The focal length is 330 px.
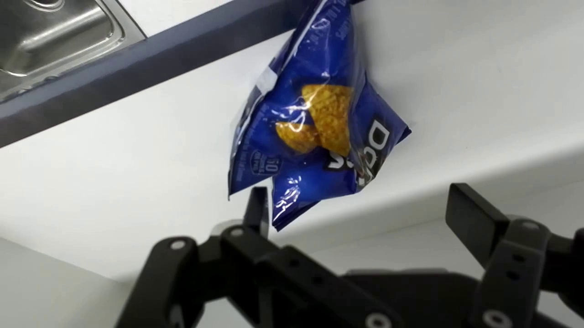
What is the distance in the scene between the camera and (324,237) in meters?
0.43

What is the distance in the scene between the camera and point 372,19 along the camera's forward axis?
0.662ft

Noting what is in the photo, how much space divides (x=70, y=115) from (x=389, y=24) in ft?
0.73

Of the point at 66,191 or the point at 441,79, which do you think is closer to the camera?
the point at 441,79

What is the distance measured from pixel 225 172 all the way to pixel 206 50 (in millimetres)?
118

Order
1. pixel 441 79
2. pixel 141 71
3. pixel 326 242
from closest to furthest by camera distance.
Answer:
pixel 141 71 → pixel 441 79 → pixel 326 242

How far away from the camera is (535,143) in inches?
12.70

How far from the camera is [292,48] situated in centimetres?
16.9

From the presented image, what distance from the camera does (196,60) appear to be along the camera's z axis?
0.704 ft

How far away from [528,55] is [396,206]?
0.20m

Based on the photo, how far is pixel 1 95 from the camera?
3.145ft

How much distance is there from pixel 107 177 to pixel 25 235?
141 millimetres

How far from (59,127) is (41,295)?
232 mm

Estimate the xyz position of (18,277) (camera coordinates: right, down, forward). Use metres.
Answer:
(-0.283, 0.120, 0.340)

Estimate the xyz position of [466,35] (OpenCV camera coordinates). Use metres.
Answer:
(0.113, -0.083, 0.220)

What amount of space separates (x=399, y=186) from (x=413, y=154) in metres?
0.05

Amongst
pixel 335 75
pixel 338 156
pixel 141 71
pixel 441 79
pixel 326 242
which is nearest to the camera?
pixel 335 75

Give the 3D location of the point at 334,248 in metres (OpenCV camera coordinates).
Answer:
(0.053, 0.120, 0.448)

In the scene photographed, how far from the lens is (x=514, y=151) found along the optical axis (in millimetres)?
328

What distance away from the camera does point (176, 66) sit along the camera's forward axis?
21.8cm

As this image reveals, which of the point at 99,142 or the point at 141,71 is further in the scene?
the point at 99,142

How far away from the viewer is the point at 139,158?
27.1cm

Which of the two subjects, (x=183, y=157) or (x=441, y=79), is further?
(x=183, y=157)
